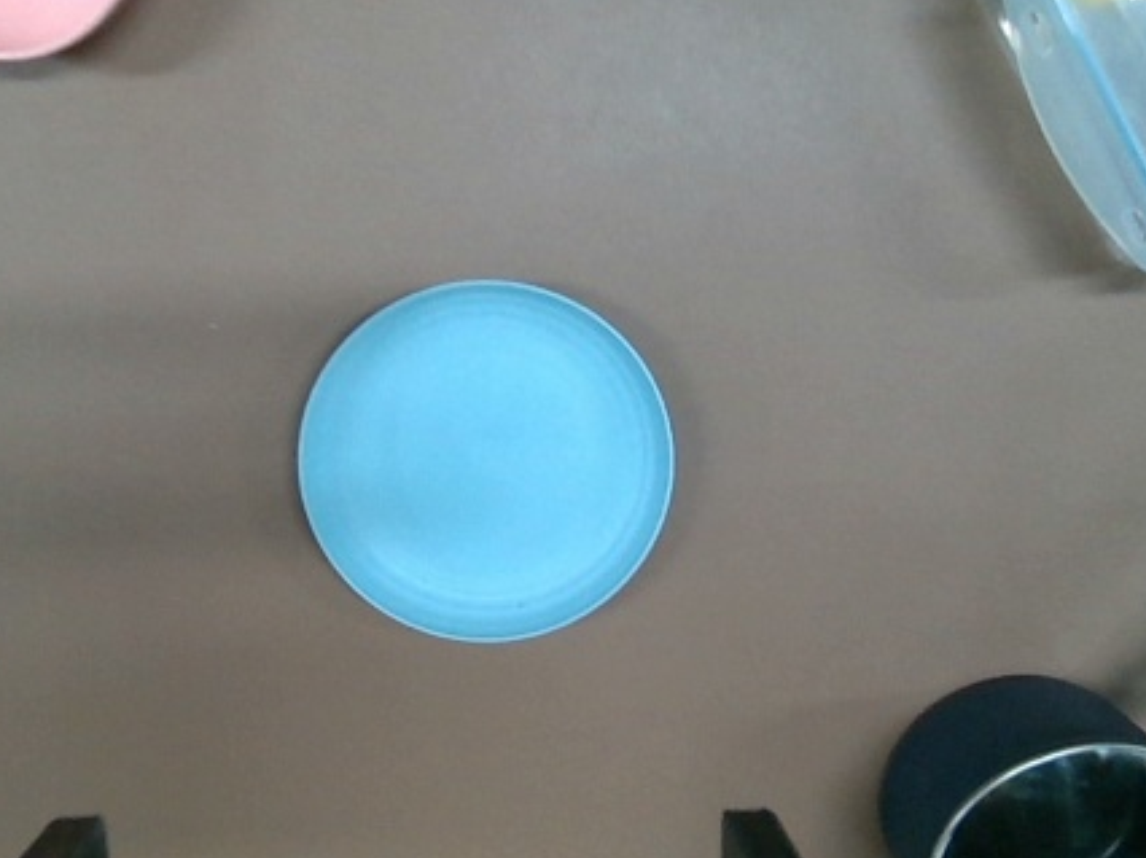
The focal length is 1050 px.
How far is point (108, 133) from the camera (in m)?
0.538
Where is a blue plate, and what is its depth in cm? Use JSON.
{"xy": [485, 463], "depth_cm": 57.5}
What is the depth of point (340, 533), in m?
0.572
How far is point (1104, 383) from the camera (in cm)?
56.2
